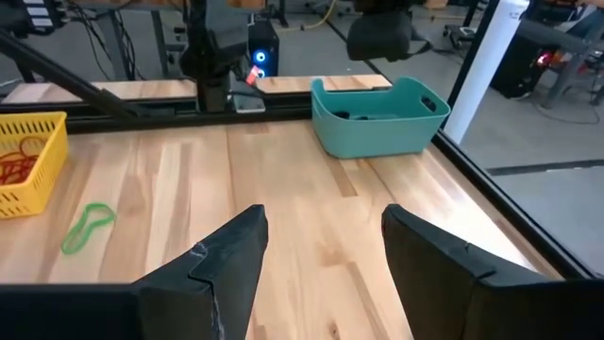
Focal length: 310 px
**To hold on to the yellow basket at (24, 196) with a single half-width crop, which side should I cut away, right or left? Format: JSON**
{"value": "right"}

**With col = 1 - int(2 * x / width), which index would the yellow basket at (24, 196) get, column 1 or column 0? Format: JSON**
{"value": "column 1"}

